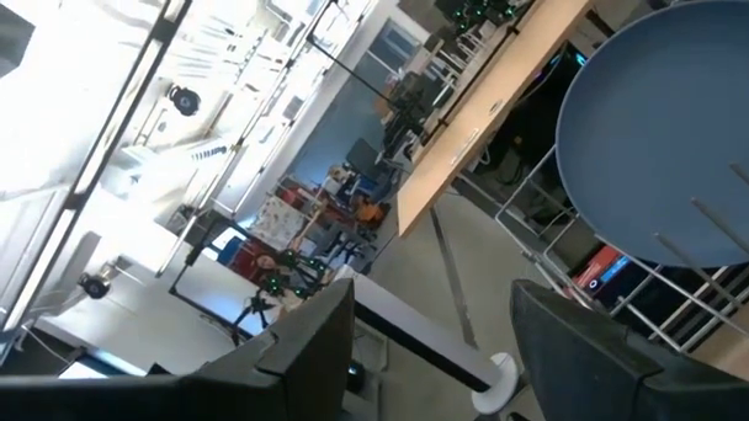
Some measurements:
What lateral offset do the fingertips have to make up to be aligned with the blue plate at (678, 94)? The horizontal offset in the image from the tool tip to the blue plate is 20.1 cm to the right.
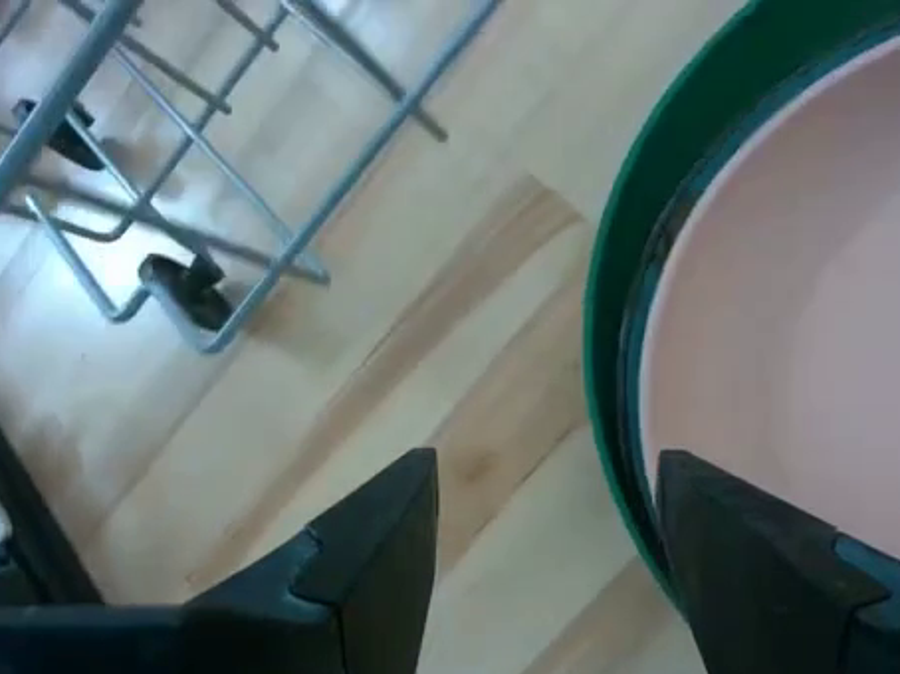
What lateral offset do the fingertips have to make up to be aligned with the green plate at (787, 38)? The horizontal offset in the image from the tool tip to the green plate at (787, 38) is 7.9 cm to the right.
